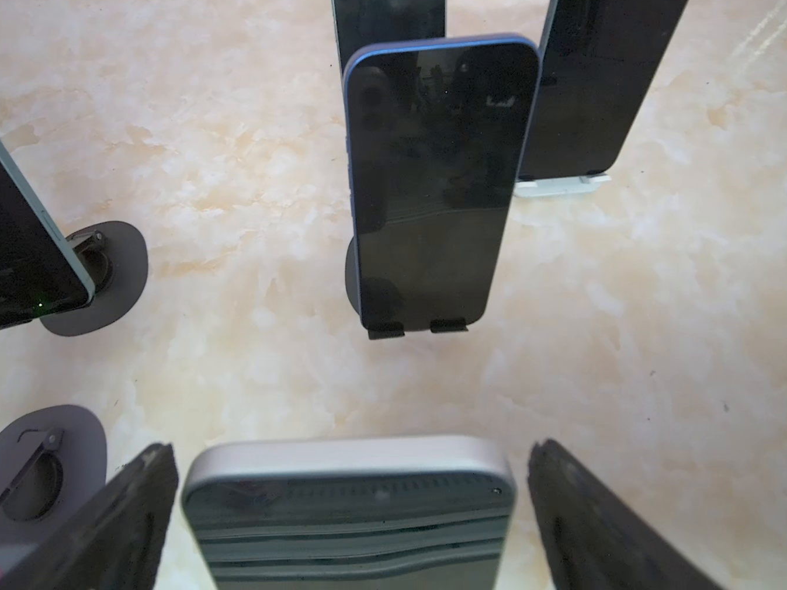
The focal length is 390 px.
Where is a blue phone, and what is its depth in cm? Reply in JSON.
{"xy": [440, 99], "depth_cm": 14.5}
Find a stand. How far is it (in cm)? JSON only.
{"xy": [108, 245], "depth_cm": 30.2}
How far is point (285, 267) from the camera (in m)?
0.285
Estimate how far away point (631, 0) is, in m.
0.206
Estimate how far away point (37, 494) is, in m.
0.230
